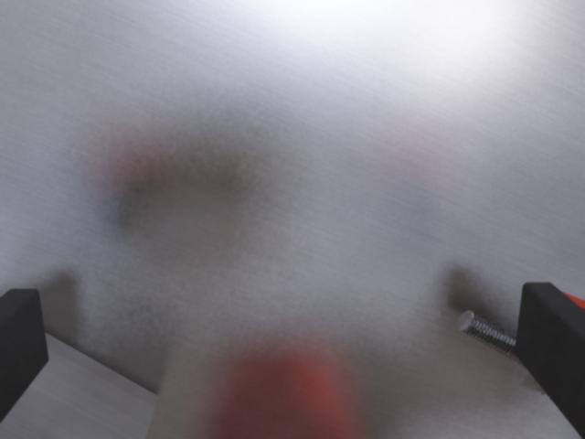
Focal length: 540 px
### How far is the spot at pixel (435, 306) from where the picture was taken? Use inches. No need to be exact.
6

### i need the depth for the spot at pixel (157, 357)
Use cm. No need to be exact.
15

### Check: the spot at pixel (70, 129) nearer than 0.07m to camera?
No.

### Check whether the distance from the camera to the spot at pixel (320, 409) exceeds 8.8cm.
Yes.

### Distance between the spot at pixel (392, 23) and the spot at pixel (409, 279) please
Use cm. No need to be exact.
6

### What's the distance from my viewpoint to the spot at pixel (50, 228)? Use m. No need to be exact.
0.14

